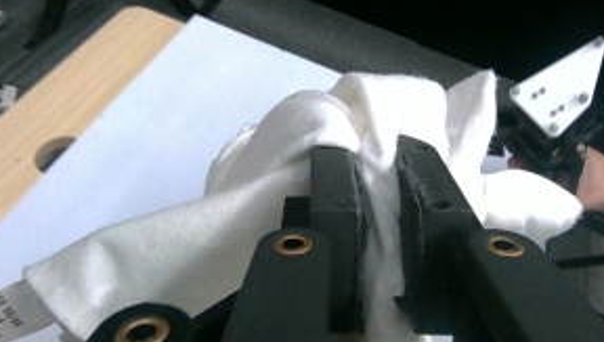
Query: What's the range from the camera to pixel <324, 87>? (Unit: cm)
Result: 57 centimeters
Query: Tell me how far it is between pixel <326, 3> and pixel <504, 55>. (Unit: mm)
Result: 648 millimeters
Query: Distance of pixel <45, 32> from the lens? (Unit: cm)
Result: 142 centimeters
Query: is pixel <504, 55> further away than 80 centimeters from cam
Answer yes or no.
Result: yes
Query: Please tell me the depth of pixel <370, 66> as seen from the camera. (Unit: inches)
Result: 59 inches
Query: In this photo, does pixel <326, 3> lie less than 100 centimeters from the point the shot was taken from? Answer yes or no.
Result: no
